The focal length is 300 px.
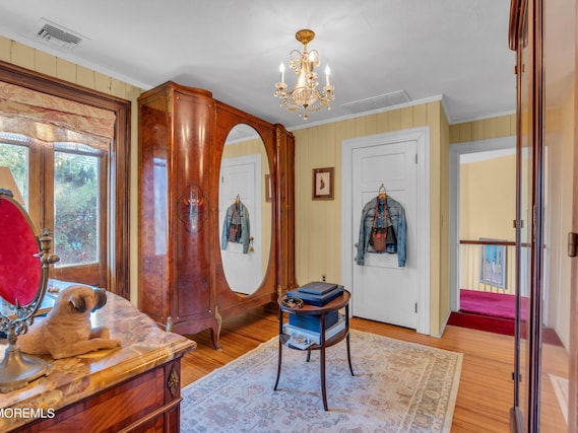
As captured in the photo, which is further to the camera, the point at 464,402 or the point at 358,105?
the point at 358,105

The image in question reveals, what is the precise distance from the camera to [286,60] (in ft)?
7.89

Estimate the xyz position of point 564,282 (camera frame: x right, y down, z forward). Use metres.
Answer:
(0.50, 0.12, 0.57)

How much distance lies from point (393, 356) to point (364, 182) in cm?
188

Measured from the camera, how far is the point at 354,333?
318cm

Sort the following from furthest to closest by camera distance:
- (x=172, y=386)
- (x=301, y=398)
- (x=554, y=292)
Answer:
(x=301, y=398) → (x=172, y=386) → (x=554, y=292)

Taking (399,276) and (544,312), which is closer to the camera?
(544,312)

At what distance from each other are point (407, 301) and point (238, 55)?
2919 millimetres

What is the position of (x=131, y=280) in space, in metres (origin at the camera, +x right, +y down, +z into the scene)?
(-1.43, 0.58, 2.70)

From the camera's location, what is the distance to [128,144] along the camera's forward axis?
2.70 m

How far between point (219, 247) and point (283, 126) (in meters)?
1.92

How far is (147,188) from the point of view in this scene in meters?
2.67

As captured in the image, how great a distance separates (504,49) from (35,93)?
3.39 m

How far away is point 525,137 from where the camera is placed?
108 cm

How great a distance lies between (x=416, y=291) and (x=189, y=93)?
2.98 metres

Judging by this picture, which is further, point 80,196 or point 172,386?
point 80,196

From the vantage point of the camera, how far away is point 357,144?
12.0 feet

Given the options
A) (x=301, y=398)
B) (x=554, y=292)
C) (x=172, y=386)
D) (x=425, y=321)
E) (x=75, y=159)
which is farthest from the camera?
(x=425, y=321)

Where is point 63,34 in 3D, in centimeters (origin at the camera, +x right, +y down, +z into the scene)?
(-152, -123, 200)

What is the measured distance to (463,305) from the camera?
4.30 meters

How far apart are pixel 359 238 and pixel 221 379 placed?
2.12 m

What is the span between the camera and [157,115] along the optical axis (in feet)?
8.53

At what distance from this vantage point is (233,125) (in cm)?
309
